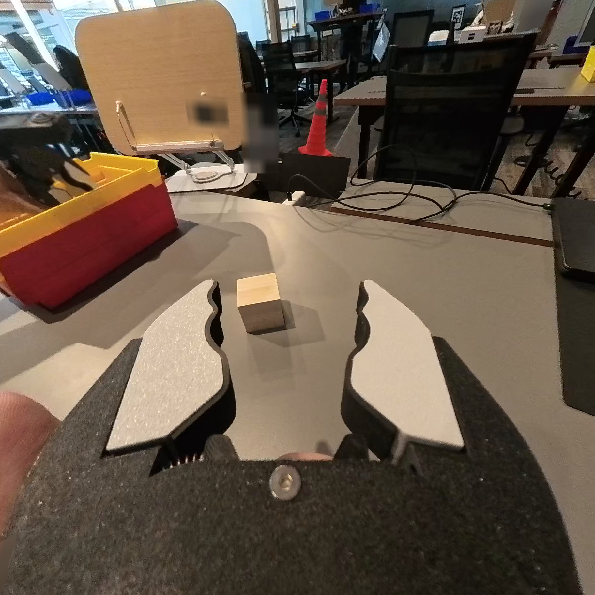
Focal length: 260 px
Find out if the grey table located at 421,289 is farther than 50 cm from the camera
(yes/no)
no
Figure out the depth difference between the stand located at 160,76 and the closer point at 98,250
Answer in centimetres. A rough figure will do. Tell me briefly.
By about 11 cm.
Measured from the camera, is the point at 45,588 farther than the red bin located at 88,242? (yes/no)
no
what depth is the point at 594,385 at
Answer in centimetres. A rough figure will do. Tell me briefly.
Roughly 26 cm from the viewpoint.
Out of the point at 17,157 and the point at 154,401, which one is the farther away? Tell me briefly.
Looks like the point at 17,157.
Find the depth of the point at 45,66. Answer in centimetres. A rough figure will do. Tell me briefly.
Depth: 241 cm.
The grey table located at 421,289 is how far from the stand located at 160,76 in centimetres? A rough figure will do. Tell me briefly.
Roughly 65 cm.
Check whether the distance from the camera to the point at 139,313 exceeds 90 cm. (yes/no)
no
